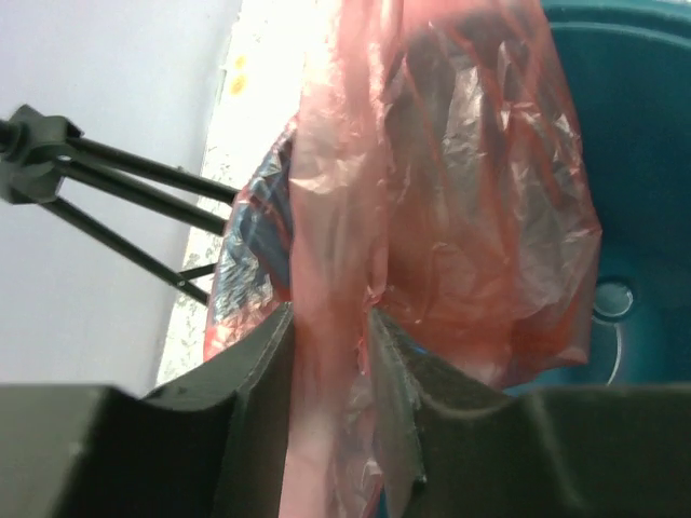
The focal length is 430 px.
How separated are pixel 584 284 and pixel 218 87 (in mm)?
633

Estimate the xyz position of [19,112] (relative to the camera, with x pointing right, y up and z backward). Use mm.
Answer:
(-195, 92, -257)

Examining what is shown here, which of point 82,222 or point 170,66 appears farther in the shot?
point 170,66

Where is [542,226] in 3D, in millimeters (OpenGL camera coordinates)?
(85, 15, -173)

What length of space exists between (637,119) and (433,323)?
0.13 meters

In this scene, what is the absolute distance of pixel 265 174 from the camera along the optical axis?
0.21 m

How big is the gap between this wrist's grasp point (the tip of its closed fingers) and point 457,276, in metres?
0.05

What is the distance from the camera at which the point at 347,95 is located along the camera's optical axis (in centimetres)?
12.7

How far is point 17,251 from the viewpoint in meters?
0.45

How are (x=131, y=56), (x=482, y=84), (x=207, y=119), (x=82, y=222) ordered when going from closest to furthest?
1. (x=482, y=84)
2. (x=82, y=222)
3. (x=131, y=56)
4. (x=207, y=119)

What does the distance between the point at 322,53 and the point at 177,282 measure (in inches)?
12.47

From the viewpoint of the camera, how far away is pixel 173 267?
0.61 metres

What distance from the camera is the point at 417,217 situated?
0.513ft

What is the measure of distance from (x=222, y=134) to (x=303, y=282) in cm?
57.1

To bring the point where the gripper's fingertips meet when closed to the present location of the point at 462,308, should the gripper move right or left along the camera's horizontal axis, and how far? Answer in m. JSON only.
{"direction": "right", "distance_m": 0.052}

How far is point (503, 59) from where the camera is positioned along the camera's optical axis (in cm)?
15.3

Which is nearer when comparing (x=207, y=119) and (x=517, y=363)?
(x=517, y=363)

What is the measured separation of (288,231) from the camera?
22.2cm

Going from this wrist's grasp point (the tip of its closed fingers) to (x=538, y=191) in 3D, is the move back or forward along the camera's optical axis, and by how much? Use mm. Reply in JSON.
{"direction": "forward", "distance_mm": 19}

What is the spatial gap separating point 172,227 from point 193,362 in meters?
0.20

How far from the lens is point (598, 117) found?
19.2 cm

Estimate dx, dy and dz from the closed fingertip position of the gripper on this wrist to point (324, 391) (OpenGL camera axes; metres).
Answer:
(-0.002, -0.020, 0.025)

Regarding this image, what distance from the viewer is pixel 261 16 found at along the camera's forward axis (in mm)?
653

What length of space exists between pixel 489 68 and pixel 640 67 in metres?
0.06

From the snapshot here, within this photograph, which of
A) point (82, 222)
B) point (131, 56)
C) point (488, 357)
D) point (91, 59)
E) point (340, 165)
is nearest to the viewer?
point (340, 165)

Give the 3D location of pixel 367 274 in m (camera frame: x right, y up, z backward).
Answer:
(0.009, -0.003, -0.127)

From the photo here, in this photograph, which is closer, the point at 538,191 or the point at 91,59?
the point at 538,191
